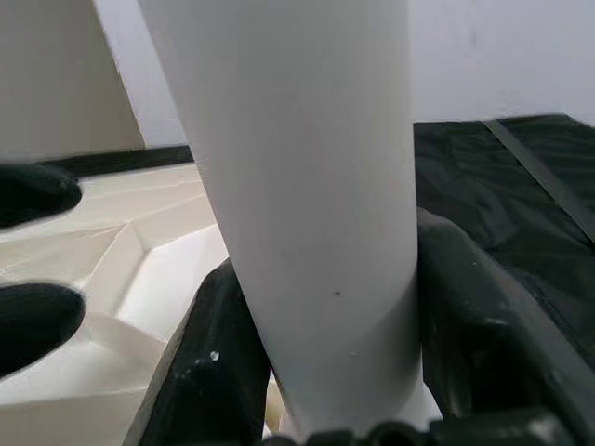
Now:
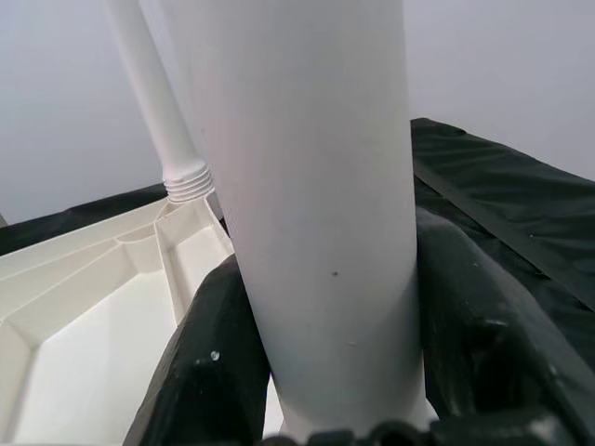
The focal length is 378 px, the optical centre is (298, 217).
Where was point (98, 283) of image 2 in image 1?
[201, 212]
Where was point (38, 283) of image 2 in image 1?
[158, 201]
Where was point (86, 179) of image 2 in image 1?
hidden
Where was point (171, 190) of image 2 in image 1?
hidden
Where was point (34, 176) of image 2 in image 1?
[172, 111]
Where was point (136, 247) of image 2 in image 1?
hidden
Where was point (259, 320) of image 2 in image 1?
on the gripper
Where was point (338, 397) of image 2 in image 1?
moved
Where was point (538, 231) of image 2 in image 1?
out of view
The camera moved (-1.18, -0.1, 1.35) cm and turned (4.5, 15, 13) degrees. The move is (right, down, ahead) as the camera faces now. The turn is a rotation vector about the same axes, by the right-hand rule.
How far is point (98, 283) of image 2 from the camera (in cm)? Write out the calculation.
In image 1: (201, 212)
Lens distortion: small
Corrected for the turn = (201, 212) rotated by (-4.5, -15, -13) degrees = (90, 279)
Parallax in x = 90 - 98 = -8 px, too small to triangulate
Estimated depth ≈ 27.9 cm
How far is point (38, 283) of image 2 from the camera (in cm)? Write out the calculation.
In image 1: (158, 201)
Lens distortion: small
Corrected for the turn = (158, 201) rotated by (-4.5, -15, -13) degrees = (34, 280)
Parallax in x = 34 - 38 = -4 px, too small to triangulate
Estimated depth ≈ 29.0 cm
